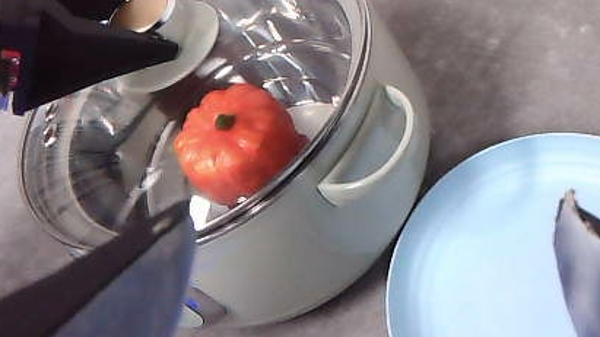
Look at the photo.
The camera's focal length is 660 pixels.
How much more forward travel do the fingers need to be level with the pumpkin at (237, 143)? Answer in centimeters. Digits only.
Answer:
25.3
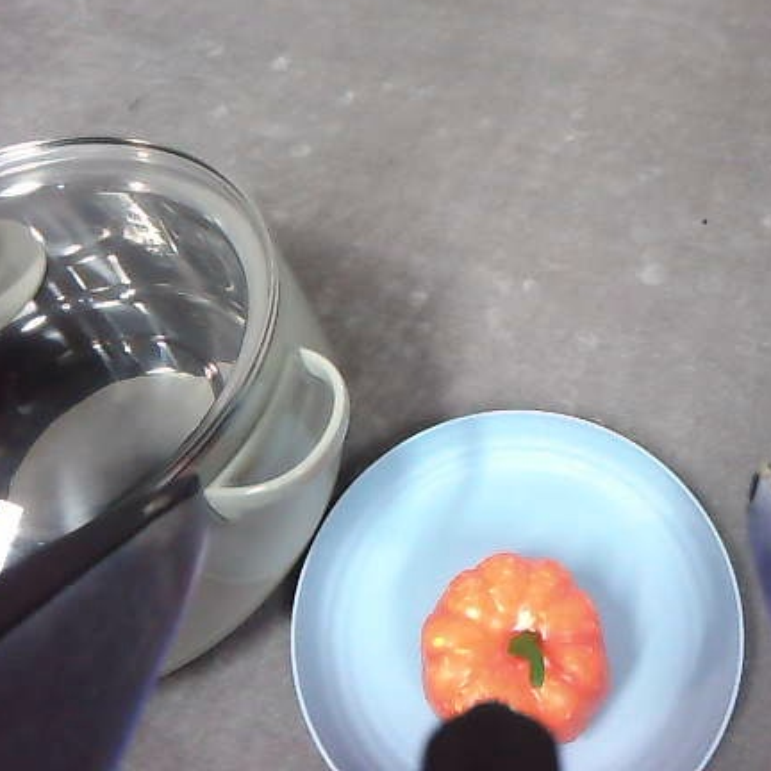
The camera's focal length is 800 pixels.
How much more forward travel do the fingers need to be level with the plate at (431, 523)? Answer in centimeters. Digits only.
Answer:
23.3
